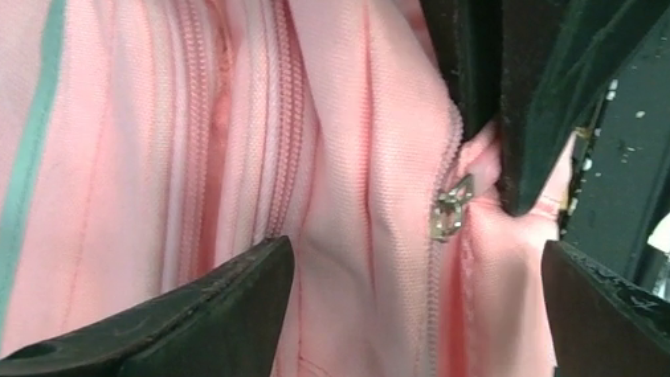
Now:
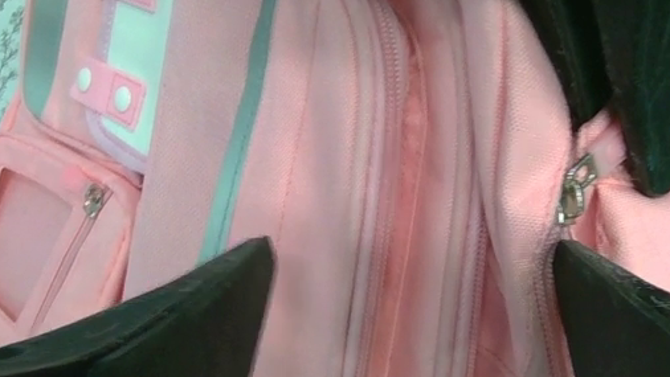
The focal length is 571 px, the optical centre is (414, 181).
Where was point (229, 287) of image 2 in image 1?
on the gripper
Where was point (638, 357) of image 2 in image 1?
on the gripper
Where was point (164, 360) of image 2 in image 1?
on the gripper
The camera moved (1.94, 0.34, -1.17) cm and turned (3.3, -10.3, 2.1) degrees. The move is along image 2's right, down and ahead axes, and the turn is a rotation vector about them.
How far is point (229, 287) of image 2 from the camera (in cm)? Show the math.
In image 1: it moves with the camera, so can't triangulate
Estimated depth: about 11.6 cm
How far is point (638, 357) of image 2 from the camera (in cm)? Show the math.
In image 1: it moves with the camera, so can't triangulate
Estimated depth: about 9.0 cm
